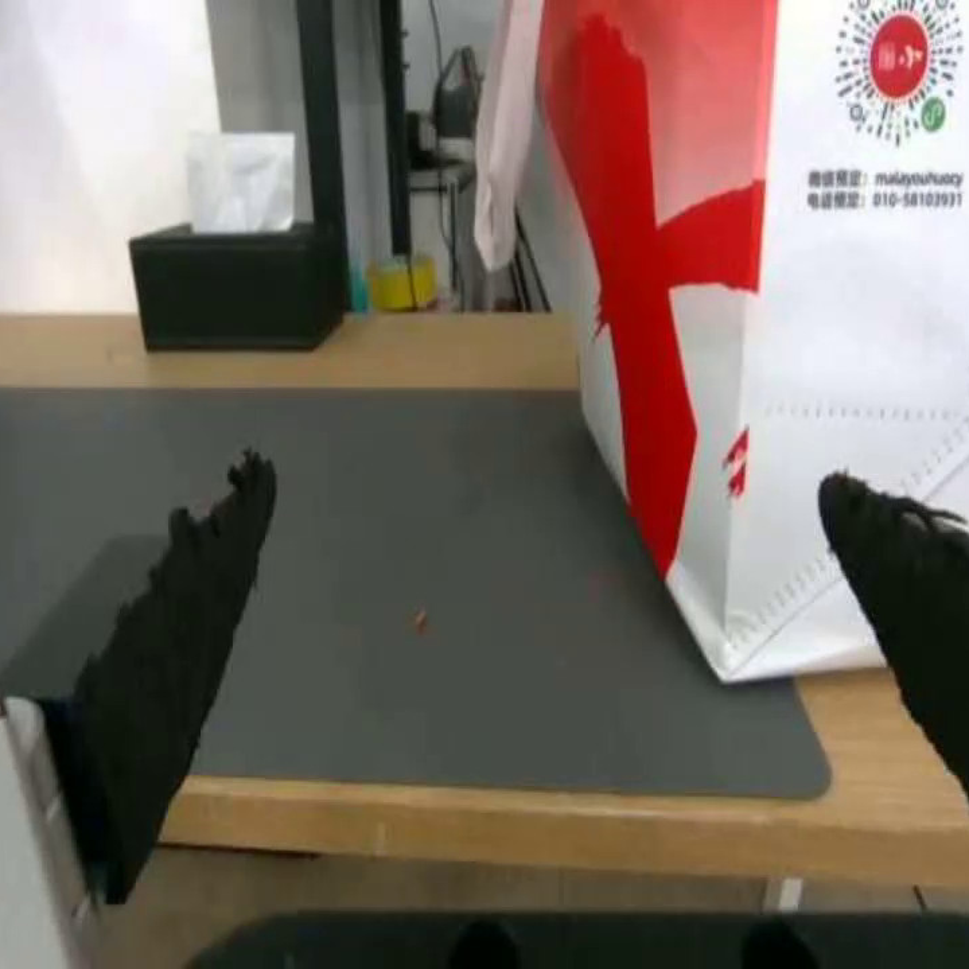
Measured from the camera, the closer of the bag at column 835, row 226 and the black tissue box at column 246, row 291 is the bag.
Measured along its longest side, the black tissue box at column 246, row 291 is about 229 mm.
